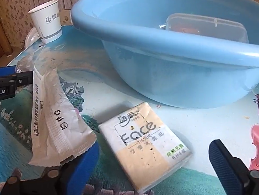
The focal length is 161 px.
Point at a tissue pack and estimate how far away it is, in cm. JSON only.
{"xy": [144, 144], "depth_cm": 11.0}
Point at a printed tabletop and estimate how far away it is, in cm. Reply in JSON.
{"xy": [206, 131], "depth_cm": 14.2}
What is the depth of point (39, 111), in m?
0.125
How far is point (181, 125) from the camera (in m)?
0.147
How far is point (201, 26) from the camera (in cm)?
9.7
